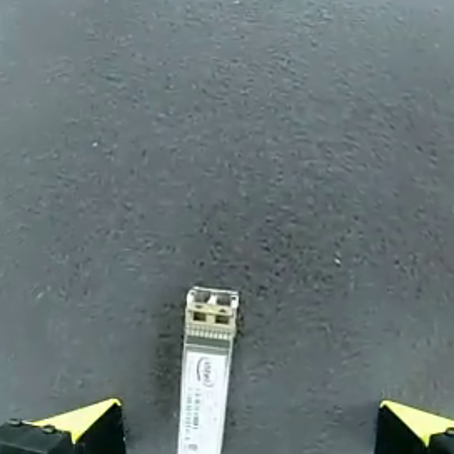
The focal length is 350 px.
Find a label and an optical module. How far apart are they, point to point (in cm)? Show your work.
Label: pixel (204, 404), depth ≈ 9.5 cm
Optical module: pixel (207, 314), depth ≈ 9.2 cm
Gap in the image plane ≈ 2.6 cm
Depth gap = 9.5 - 9.2 = 0.3 cm
Distance = √(gap in the image plane² + depth gap²) = √(2.6² + 0.3²) = 2.6 cm
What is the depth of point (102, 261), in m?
0.096
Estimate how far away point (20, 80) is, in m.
0.092
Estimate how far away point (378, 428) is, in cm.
10.0
